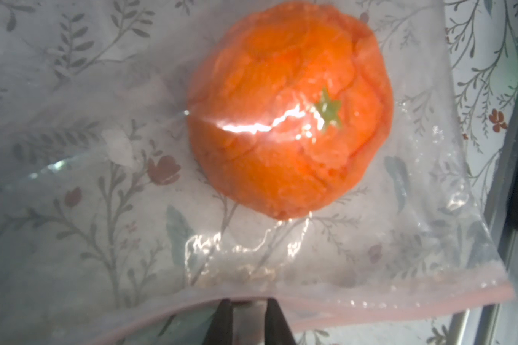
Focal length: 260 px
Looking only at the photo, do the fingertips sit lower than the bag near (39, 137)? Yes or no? Yes.
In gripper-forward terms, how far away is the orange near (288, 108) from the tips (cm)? Around 1.4cm forward.
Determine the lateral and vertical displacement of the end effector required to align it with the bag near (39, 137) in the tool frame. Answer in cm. Shift 7.6cm left and 5.5cm up.
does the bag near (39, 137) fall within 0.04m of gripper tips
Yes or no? no
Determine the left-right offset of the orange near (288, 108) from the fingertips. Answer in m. Around 0.012m right.
